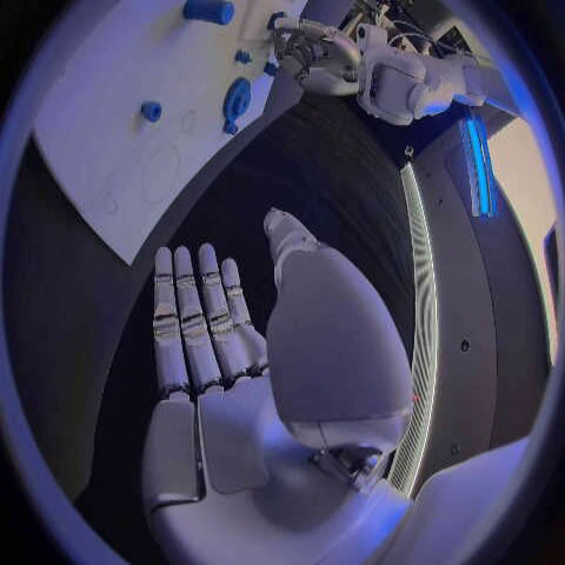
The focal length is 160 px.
Point (x=166, y=174) lies at roughly 158 mm from the camera.
Point (x=198, y=131) lies at roughly 166 mm from the camera.
Point (x=400, y=241) lies at roughly 1161 mm from the camera.
Point (x=404, y=293) lies at roughly 1027 mm from the camera.
Point (x=158, y=192) lies at roughly 159 mm from the camera.
Point (x=181, y=201) lies at roughly 250 mm from the camera.
The distance between the lens and point (x=137, y=292) is 218 mm.
